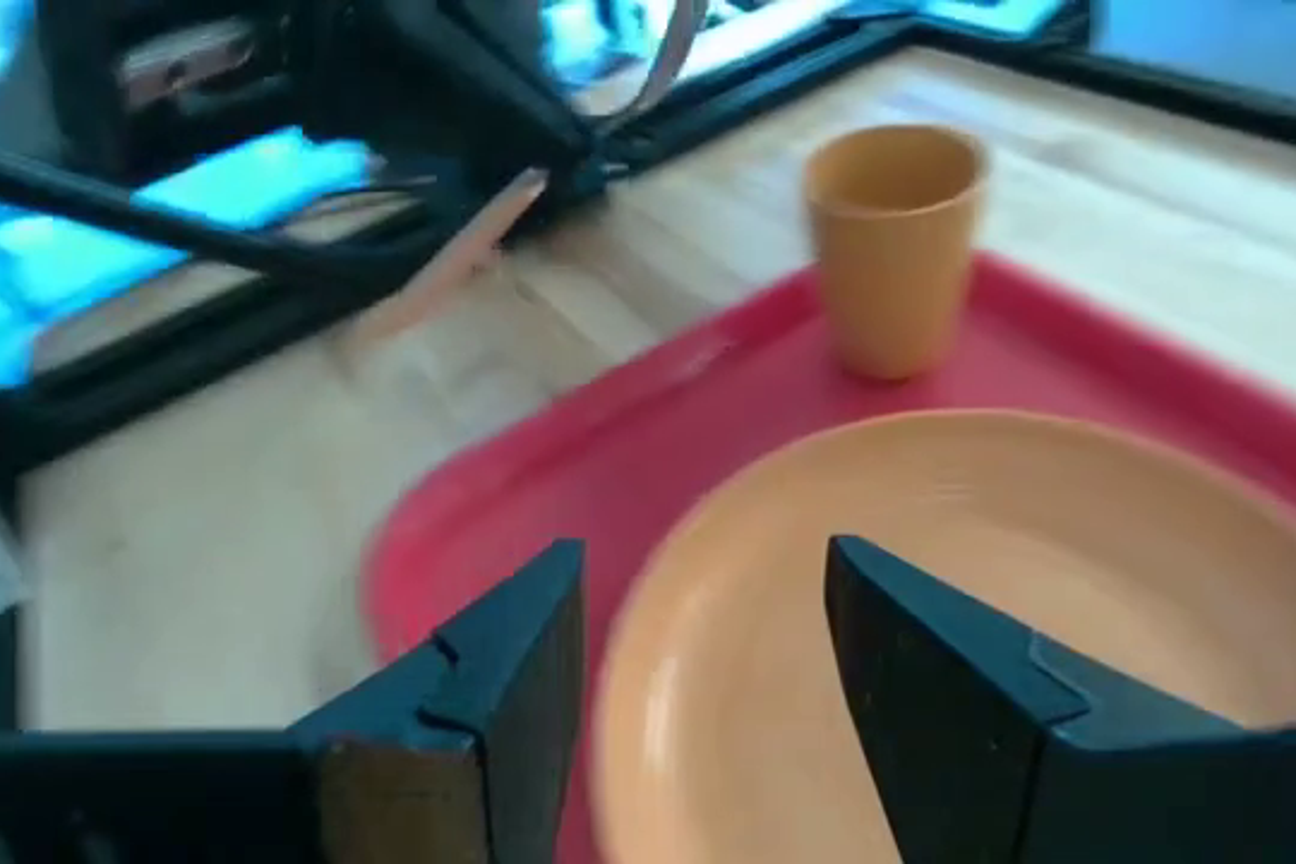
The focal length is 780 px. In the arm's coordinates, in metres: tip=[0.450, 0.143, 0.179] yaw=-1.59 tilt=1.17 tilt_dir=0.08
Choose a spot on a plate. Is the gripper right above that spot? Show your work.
Plate: at (1064, 517)
Where the gripper would land: below the image
Gap right in the image ≈ 0.116 m
Gap up in the image ≈ 0.127 m
Image right, in the arm's axes = (cos(yaw), sin(yaw)) = (cos(-1.59), sin(-1.59)) = (-0.019, -1.000)
Image up, in the arm's axes = (-sin(yaw), cos(yaw)) = (1.000, -0.019)
Move = gap right × image right + gap up × image up = 0.116 × (-0.019, -1.000) + 0.127 × (1.000, -0.019) = (0.125, -0.118) m
New position = tip + move = (0.450, 0.143) + (0.125, -0.118) = (0.575, 0.025) m
Length of the move = √(0.125² + (-0.118)²) = 0.172 m
Lined up (within 0.02 m)? 0.172 ≥ 0.02, so no
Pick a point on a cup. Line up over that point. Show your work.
Cup: at (898, 176)
Where the gripper would land: below the image
Gap right in the image ≈ 0.089 m
Gap up in the image ≈ 0.282 m
Image right, in the arm's axes = (cos(yaw), sin(yaw)) = (cos(-1.59), sin(-1.59)) = (-0.019, -1.000)
Image up, in the arm's axes = (-sin(yaw), cos(yaw)) = (1.000, -0.019)
Move = gap right × image right + gap up × image up = 0.089 × (-0.019, -1.000) + 0.282 × (1.000, -0.019) = (0.280, -0.094) m
New position = tip + move = (0.450, 0.143) + (0.280, -0.094) = (0.730, 0.049) m
Length of the move = √(0.280² + (-0.094)²) = 0.295 m
Lined up to begin with (within 0.02 m)? 0.295 ≥ 0.02, so no
